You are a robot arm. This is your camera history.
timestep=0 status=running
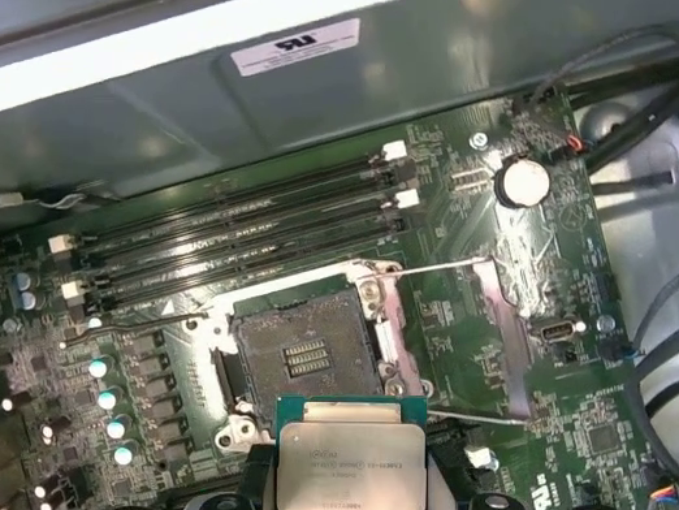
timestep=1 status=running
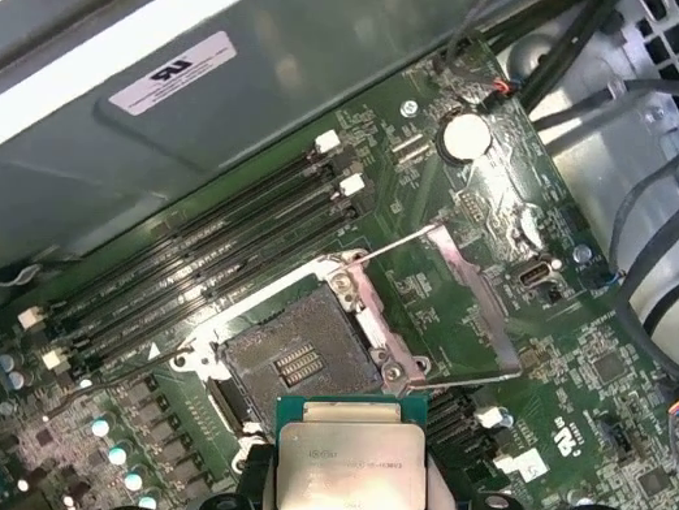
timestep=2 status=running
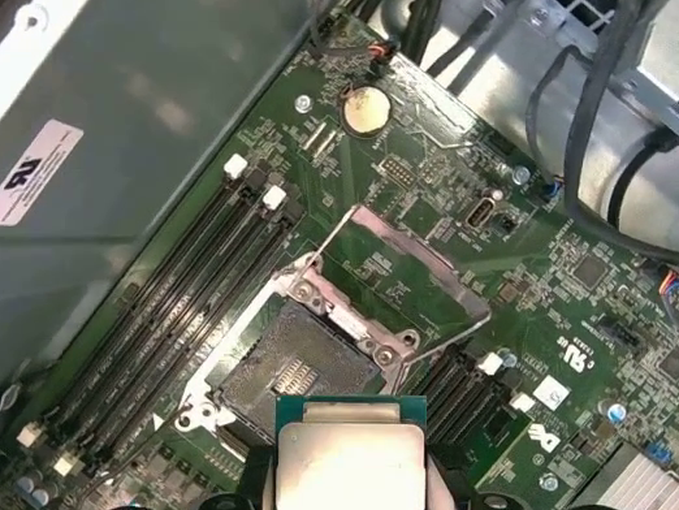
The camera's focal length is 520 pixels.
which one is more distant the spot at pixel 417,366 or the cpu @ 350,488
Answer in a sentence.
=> The farther one is the spot at pixel 417,366.
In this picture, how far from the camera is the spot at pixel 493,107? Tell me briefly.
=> Roughly 24.5 centimetres.
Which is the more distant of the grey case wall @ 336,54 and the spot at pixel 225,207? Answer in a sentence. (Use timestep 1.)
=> The spot at pixel 225,207, it's more distant.
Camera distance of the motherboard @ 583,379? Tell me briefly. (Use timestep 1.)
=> 23.7 centimetres or so.
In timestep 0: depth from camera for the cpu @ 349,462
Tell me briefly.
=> Around 14.8 centimetres.
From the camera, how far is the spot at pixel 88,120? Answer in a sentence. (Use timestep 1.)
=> The depth is 11.6 centimetres.
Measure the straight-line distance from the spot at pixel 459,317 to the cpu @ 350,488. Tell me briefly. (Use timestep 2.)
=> Looks like 10.8 centimetres.
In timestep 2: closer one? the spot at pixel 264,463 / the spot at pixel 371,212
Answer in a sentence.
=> I'd say the spot at pixel 264,463.
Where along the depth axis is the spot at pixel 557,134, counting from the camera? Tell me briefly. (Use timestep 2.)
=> Approximately 24.5 centimetres.
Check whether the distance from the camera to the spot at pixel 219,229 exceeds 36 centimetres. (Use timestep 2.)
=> nope
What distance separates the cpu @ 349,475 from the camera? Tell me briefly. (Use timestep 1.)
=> 14.8 centimetres or so.
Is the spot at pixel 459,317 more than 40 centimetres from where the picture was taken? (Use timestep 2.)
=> nope
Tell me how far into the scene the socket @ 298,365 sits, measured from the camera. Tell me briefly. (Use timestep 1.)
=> Maybe 23.2 centimetres.
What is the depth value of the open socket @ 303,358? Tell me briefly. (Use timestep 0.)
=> About 23.2 centimetres.
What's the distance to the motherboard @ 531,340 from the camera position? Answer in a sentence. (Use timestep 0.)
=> It's 23.6 centimetres away.
